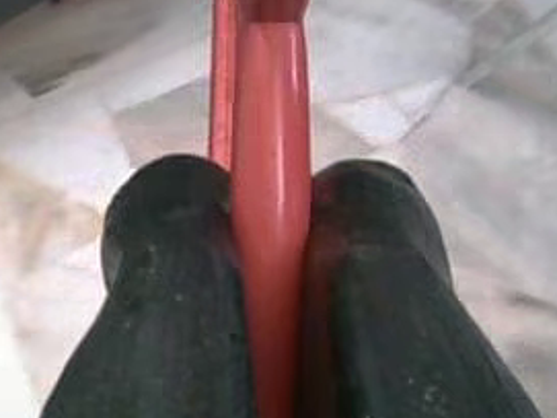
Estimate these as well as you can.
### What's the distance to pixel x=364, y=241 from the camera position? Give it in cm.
The camera is 7.8 cm from pixel x=364, y=241.

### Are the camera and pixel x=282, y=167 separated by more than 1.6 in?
Yes

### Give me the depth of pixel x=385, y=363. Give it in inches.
2.5 in, roughly.

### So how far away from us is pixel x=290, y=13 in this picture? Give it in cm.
It's about 8.8 cm away.

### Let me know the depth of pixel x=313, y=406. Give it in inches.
That's 2.9 in.

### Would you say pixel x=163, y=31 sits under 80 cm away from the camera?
No

